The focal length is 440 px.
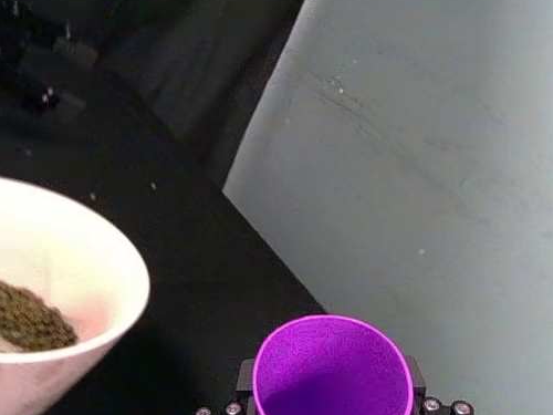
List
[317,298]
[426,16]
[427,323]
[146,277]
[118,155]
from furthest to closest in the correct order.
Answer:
[317,298], [426,16], [427,323], [118,155], [146,277]

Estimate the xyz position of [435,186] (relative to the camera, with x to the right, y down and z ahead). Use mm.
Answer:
(261, -35, 703)

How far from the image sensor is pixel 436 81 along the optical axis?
2.359 feet

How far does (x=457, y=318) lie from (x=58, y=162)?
58.9 centimetres

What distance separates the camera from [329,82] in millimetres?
873

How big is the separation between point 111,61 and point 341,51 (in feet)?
1.469

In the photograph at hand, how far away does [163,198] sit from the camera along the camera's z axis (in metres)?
0.507

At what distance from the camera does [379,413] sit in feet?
0.505

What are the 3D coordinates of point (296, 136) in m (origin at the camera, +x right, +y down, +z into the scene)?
(0.044, -0.149, 0.918)

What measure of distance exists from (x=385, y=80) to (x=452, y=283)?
0.379 m

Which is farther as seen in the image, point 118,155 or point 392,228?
point 392,228

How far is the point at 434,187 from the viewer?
70.4 cm

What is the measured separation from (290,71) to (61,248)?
30.19 inches

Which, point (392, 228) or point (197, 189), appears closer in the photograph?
point (197, 189)

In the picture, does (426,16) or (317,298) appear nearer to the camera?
(426,16)

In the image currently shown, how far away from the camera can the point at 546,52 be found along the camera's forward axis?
0.610 m

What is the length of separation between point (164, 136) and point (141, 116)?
65 mm

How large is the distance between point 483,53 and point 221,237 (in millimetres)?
508

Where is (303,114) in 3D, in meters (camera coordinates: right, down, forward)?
(0.057, -0.194, 0.911)

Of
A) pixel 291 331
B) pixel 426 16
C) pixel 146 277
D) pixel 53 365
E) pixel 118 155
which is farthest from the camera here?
pixel 426 16

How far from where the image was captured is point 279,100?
964 millimetres

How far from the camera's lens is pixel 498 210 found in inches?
24.98

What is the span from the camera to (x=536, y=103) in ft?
2.009
